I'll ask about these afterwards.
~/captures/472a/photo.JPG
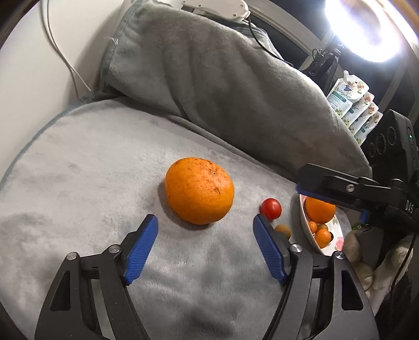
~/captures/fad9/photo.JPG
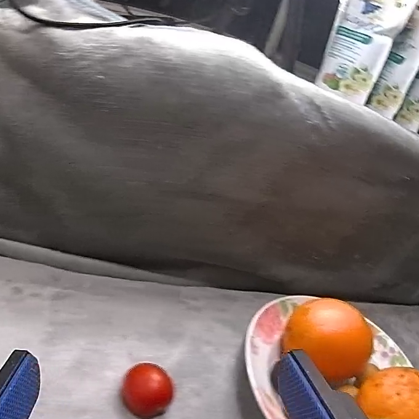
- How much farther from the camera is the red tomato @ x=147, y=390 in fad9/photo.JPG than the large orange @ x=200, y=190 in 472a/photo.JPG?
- 79 mm
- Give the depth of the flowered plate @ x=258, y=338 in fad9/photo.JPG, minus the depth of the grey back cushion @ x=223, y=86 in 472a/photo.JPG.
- 43 mm
